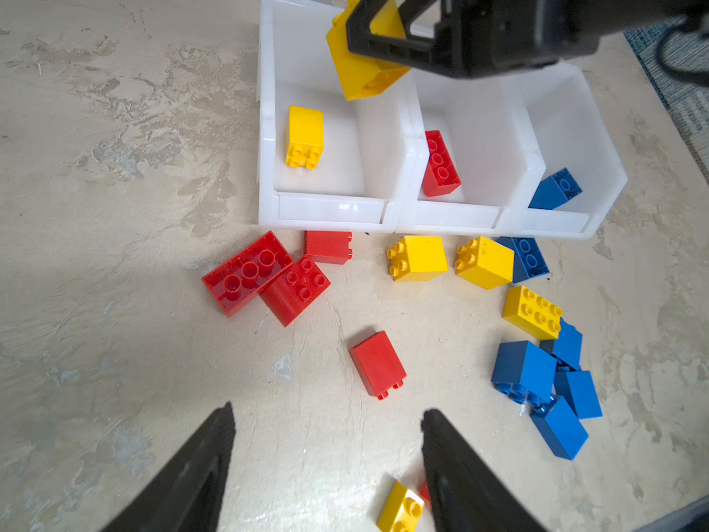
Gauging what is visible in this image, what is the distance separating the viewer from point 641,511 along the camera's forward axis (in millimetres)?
298

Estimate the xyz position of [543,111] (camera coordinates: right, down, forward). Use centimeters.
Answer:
(23.0, -17.8, 38.0)

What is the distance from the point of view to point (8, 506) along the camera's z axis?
0.158 meters

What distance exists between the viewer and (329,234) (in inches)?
10.24

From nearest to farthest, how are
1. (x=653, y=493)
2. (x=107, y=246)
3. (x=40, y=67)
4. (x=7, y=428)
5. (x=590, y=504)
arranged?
(x=7, y=428) < (x=107, y=246) < (x=40, y=67) < (x=590, y=504) < (x=653, y=493)

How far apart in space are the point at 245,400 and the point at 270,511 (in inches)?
2.70

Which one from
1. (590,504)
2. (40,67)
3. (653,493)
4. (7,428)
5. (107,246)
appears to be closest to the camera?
(7,428)

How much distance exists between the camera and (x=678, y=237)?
45.6 centimetres

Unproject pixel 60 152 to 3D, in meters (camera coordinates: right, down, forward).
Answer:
(-0.238, -0.086, 0.220)

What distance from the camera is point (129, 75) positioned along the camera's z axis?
258 mm

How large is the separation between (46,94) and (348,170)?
26.9cm

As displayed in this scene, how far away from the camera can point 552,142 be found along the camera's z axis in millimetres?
380

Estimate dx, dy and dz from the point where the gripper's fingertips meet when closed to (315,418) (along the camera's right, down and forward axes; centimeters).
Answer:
(-2.3, 6.0, 13.1)

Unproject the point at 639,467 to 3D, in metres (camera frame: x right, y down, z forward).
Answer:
(0.272, 0.181, 0.312)

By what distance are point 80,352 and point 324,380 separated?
17.1 cm

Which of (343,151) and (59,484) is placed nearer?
(59,484)

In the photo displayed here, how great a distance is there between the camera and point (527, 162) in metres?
0.275

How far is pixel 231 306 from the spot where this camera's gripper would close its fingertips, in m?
0.142

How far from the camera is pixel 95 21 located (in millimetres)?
263

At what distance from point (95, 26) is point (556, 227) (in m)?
0.489

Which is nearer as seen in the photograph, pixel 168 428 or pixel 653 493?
pixel 168 428

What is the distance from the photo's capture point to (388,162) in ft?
0.847

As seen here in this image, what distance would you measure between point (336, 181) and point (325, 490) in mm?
243

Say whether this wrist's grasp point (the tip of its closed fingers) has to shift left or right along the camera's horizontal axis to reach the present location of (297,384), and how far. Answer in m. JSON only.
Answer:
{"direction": "left", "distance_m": 0.038}

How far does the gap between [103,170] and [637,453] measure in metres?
0.547

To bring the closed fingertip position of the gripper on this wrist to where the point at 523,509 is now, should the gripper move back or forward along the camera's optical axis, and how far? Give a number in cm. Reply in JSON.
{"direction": "back", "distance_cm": 3.4}

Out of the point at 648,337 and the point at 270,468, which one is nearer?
the point at 270,468
